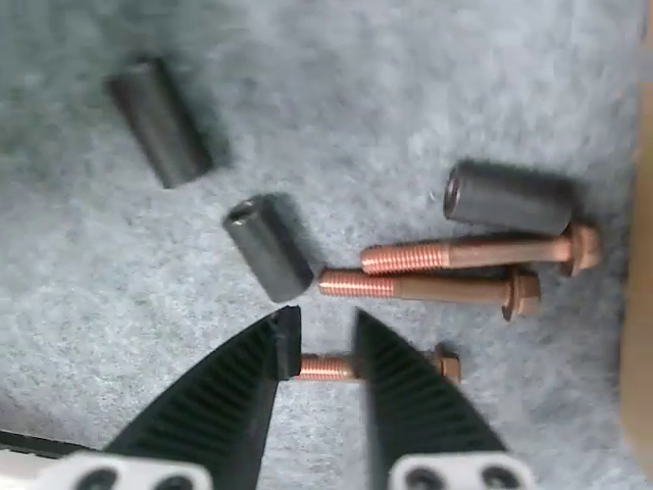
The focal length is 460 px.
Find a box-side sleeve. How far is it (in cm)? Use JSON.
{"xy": [508, 197], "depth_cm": 13.4}
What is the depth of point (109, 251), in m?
0.173
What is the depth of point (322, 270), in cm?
16.9
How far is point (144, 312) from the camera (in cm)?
18.7
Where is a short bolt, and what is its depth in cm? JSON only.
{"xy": [327, 365], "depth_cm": 18.7}
